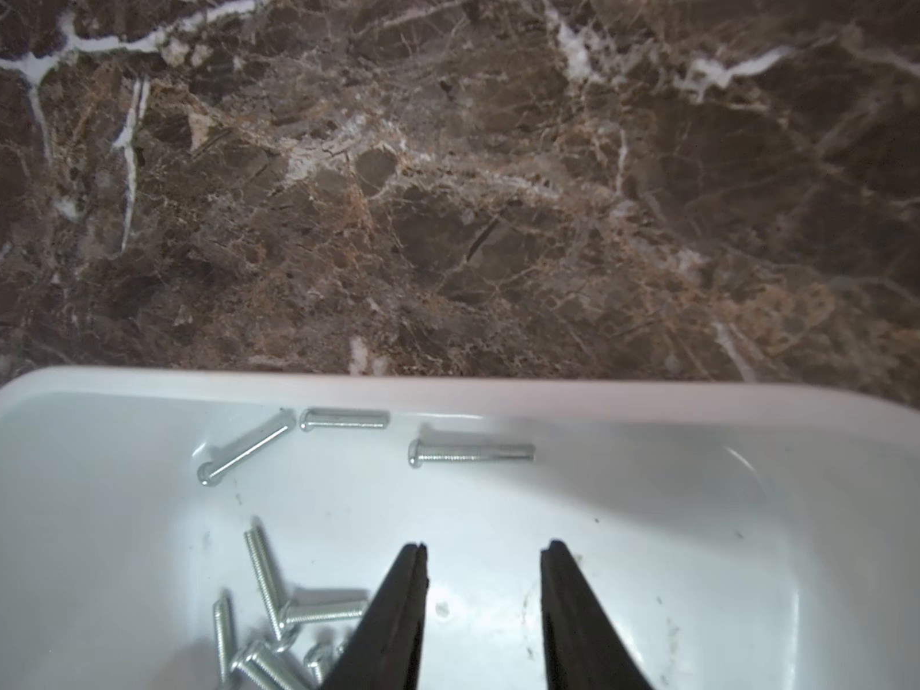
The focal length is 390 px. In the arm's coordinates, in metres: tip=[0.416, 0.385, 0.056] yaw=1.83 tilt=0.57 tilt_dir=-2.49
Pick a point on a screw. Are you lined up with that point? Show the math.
Screw: pixel (421, 451)
Going straight down, the gripper lands at: (505, 513)
Gap right in the picture: about -0.030 m
Gap up in the picture: about 0.018 m
Picture right, in the arm's axes = (cos(yaw), sin(yaw)) = (cos(1.83), sin(1.83)) = (-0.256, 0.967)
Picture up, in the arm's axes = (-sin(yaw), cos(yaw)) = (-0.967, -0.256)
Move = gap right * picture right + gap up * picture up = -0.030 * (-0.256, 0.967) + 0.018 * (-0.967, -0.256) = (-0.010, -0.034) m
New position = tip + move = (0.416, 0.385) + (-0.010, -0.034) = (0.406, 0.351) m
Distance to move = sqrt((-0.010)^2 + (-0.034)^2) = 0.035 m
Lined up (within 0.02 m)? 0.035 >= 0.02, so no
